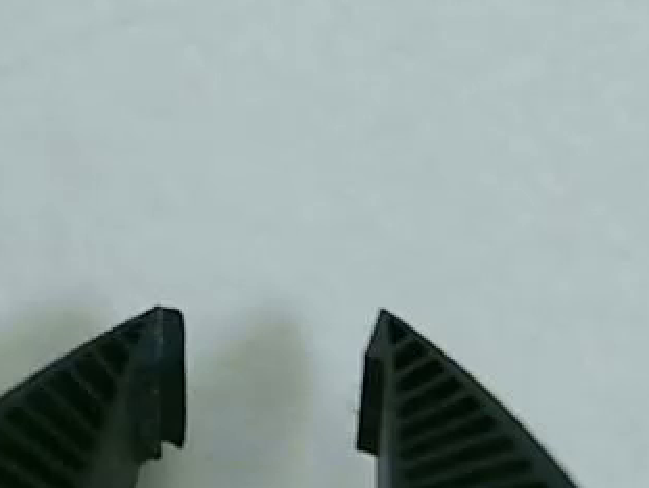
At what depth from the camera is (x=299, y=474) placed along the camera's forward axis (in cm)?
14.1

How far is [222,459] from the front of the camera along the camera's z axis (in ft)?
0.460

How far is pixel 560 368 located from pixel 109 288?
0.225ft

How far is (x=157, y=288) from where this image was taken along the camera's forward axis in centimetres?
14.2

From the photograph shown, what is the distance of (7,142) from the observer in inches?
5.59

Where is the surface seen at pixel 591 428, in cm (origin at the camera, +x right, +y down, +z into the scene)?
(3.9, 2.7, 14.5)

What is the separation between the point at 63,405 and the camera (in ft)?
0.354

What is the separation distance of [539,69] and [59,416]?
9.0 cm

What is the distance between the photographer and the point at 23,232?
141mm

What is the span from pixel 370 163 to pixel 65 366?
5.8 cm

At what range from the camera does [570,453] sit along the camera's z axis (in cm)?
14.5

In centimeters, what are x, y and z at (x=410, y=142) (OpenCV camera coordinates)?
(1.3, -1.6, 14.7)

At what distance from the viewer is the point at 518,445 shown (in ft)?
0.341

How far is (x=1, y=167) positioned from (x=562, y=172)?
0.087 metres

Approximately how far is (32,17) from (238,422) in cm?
7.1

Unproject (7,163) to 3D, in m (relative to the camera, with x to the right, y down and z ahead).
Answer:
(-0.049, -0.012, 0.142)

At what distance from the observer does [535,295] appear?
14.6 cm
